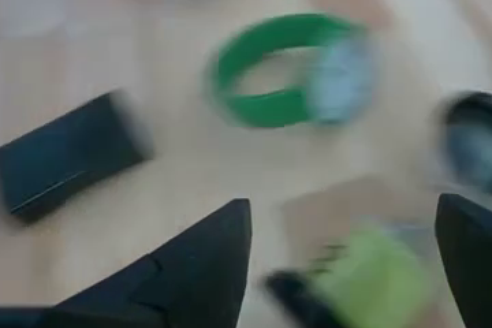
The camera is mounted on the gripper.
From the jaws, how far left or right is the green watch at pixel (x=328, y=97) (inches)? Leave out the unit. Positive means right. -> -0.1
